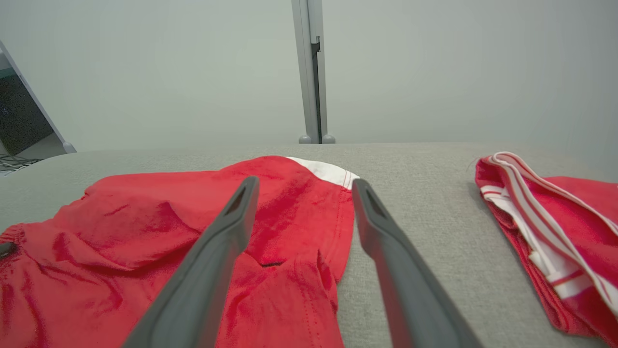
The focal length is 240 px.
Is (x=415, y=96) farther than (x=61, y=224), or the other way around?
(x=415, y=96)

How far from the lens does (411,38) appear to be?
53.6 cm

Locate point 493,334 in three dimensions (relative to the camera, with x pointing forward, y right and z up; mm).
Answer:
(151, 124, -110)

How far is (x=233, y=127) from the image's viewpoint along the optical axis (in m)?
0.74

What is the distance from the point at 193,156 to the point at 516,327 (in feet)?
1.52

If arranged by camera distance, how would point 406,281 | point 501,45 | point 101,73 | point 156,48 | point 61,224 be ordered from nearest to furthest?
point 406,281 < point 61,224 < point 501,45 < point 156,48 < point 101,73

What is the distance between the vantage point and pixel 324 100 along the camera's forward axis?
0.65 m

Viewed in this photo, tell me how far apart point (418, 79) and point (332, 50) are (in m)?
0.22

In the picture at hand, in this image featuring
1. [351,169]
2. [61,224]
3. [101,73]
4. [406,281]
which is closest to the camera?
[406,281]

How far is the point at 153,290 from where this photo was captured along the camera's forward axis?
0.596 ft

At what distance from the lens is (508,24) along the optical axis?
48.7 cm

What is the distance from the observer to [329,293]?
0.16m

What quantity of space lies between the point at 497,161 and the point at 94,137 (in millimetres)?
1197

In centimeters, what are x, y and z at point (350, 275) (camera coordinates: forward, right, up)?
(19.2, 3.5, -8.5)

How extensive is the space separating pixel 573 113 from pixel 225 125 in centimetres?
93.6

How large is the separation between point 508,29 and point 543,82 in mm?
160

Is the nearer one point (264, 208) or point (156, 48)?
point (264, 208)

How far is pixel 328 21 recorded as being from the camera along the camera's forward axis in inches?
21.60

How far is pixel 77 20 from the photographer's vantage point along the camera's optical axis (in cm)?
63.8

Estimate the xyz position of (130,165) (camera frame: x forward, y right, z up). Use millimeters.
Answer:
(418, -319, 10)

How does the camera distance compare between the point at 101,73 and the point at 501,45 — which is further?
the point at 101,73

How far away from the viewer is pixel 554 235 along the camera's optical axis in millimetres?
172

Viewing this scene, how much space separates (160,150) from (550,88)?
2.917 ft
